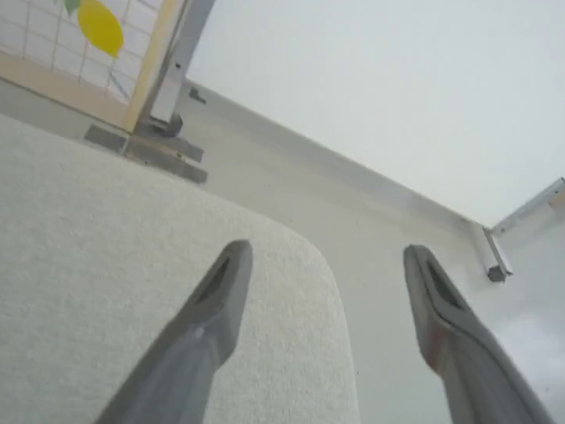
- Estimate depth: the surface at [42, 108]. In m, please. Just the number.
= 0.775
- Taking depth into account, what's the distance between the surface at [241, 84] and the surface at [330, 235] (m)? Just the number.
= 0.432
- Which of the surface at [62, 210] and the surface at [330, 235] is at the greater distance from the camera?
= surface at [330, 235]
